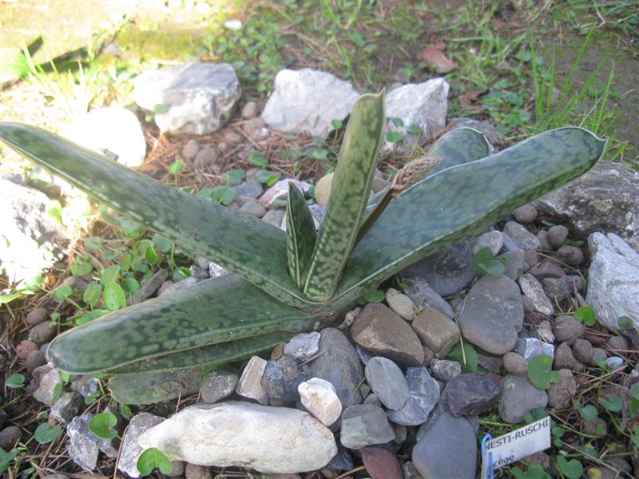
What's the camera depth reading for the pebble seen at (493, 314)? 52.7 cm
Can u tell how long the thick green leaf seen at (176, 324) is 16.6 cm
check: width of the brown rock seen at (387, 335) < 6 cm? yes
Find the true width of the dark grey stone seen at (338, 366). 3.5 cm
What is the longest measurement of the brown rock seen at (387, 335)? 5.3 cm
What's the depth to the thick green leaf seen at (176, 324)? 45.4 cm
